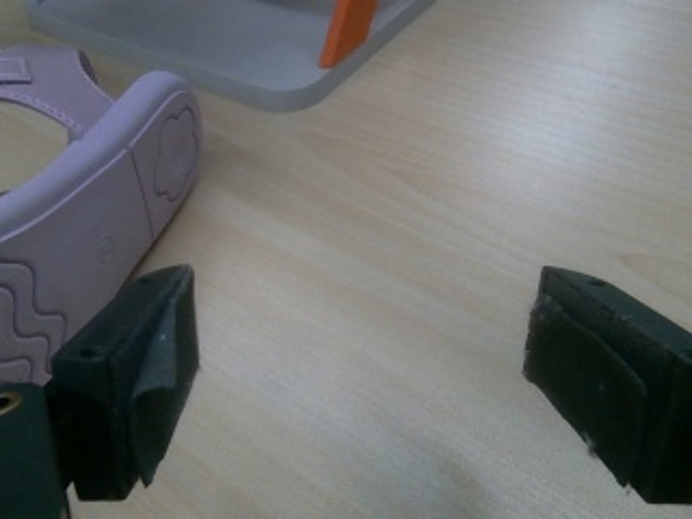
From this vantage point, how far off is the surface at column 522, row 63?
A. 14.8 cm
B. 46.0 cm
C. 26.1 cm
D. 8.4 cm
C

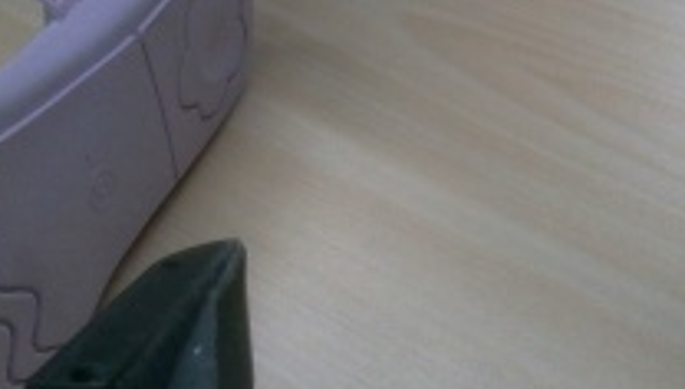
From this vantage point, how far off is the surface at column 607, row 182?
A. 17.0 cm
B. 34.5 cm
A

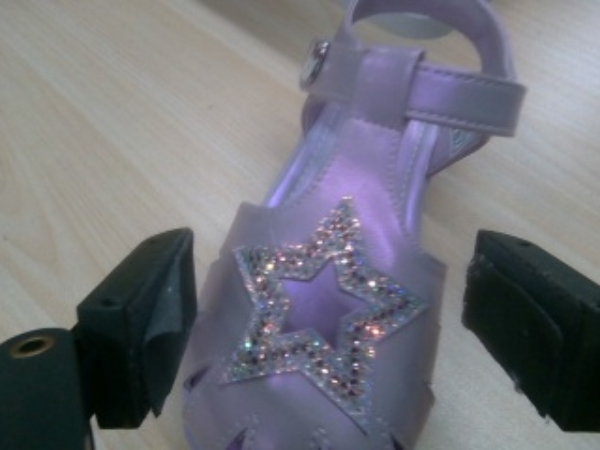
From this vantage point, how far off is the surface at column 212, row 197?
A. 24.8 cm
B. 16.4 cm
B

